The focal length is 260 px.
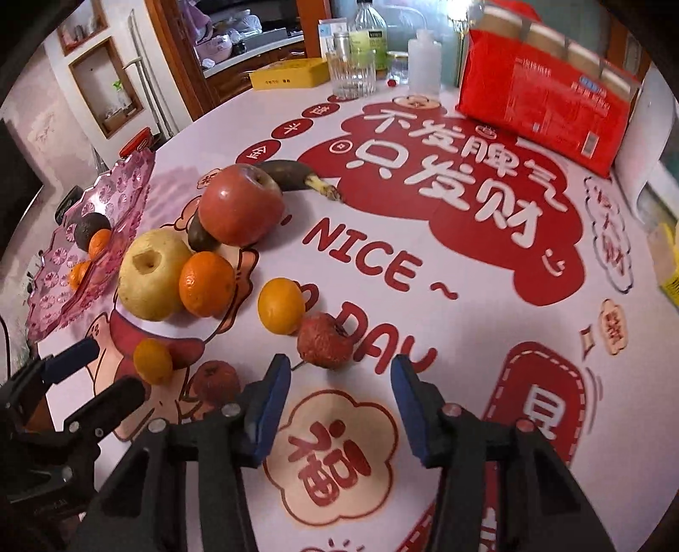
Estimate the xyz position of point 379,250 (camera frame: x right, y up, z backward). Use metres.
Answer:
(0.030, 0.032, -0.194)

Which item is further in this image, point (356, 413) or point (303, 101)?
point (303, 101)

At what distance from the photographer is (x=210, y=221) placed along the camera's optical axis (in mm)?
173

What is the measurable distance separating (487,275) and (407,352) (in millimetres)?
87

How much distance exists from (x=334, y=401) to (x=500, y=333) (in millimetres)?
120

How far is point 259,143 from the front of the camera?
296 mm

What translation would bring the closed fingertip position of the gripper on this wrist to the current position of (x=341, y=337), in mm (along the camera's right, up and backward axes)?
(-1, 11, -14)

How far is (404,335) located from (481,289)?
69 mm

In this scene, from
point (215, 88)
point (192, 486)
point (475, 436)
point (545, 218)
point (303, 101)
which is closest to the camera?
point (475, 436)

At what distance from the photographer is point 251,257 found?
8.04 inches

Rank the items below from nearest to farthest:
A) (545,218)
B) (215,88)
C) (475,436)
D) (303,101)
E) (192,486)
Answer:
(475,436) < (192,486) < (545,218) < (303,101) < (215,88)

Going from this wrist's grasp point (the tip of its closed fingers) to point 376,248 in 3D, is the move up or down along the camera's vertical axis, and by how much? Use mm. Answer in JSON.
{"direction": "up", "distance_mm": 70}

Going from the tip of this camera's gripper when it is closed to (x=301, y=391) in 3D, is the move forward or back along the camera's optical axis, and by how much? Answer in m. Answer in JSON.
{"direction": "forward", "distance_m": 0.022}

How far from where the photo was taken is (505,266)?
0.18 metres

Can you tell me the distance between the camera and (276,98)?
38.6 cm

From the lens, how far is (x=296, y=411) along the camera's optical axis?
14.6cm

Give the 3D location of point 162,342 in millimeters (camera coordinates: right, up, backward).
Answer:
(-148, -41, -177)

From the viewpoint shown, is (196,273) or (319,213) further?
(319,213)

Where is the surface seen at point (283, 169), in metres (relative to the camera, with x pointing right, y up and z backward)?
(-0.054, 0.115, -0.219)

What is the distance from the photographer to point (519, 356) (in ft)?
0.47

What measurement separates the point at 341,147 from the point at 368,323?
8.30 inches

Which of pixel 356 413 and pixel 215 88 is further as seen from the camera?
pixel 215 88

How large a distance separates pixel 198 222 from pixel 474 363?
245 mm

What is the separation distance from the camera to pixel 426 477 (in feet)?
0.39

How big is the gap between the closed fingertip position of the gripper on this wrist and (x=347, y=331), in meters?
0.04

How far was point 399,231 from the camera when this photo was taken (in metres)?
0.20

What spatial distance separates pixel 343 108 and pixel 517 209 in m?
0.29
